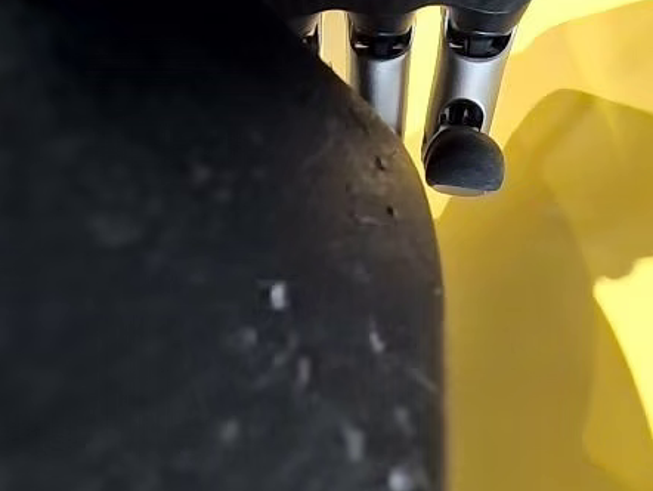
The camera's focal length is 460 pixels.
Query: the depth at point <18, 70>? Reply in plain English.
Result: Point <18, 70> sits about 3.6 centimeters away.
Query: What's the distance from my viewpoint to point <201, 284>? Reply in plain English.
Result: Somewhere near 4.1 centimeters.
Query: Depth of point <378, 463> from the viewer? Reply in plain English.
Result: Looks like 4.9 centimeters.
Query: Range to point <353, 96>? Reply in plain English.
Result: I'd say 6.7 centimeters.
